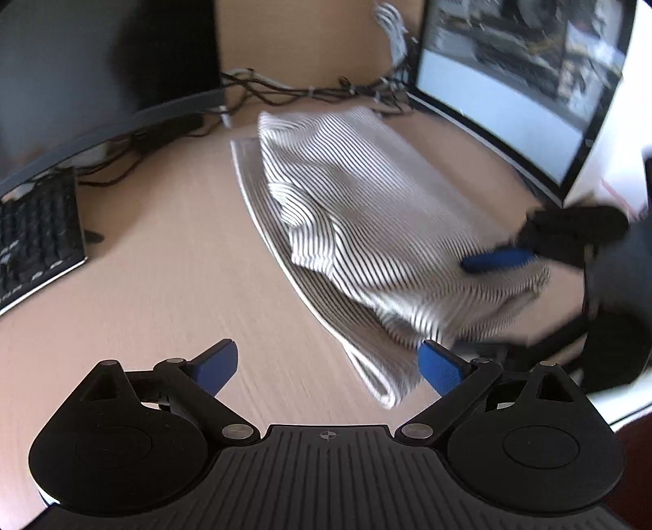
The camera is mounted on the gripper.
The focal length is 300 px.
the point at <346, 151> camera distance: 11.5 inches
the point at <364, 36> camera distance: 16.5 inches
the point at <481, 134> camera distance: 15.5 inches
the point at <537, 283> camera distance: 7.9 inches
